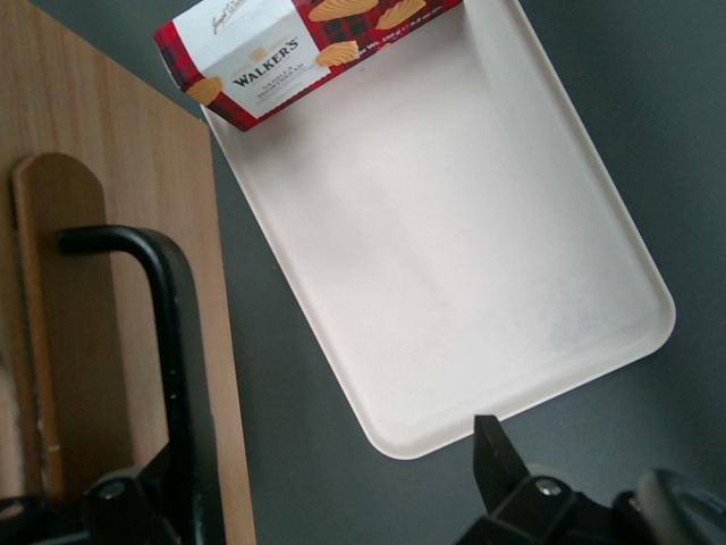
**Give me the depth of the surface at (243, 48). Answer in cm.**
The depth is 27.8 cm.

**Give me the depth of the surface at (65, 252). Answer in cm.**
The depth is 12.7 cm.

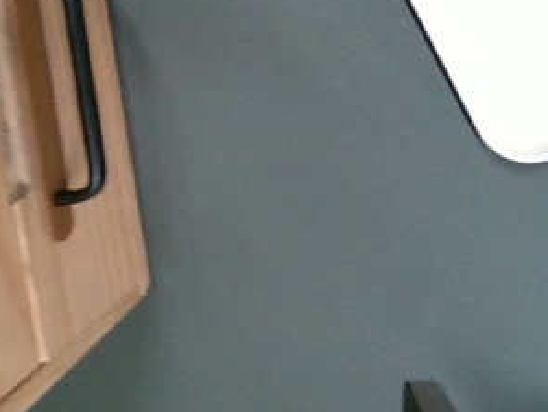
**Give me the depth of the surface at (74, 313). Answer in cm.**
The depth is 41.9 cm.

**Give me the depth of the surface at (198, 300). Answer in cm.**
The depth is 54.6 cm.

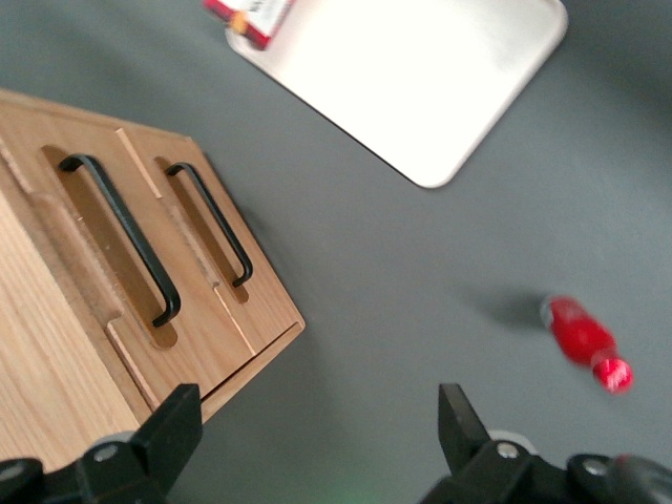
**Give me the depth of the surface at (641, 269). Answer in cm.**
The depth is 50.1 cm.

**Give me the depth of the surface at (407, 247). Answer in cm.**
The depth is 56.8 cm.

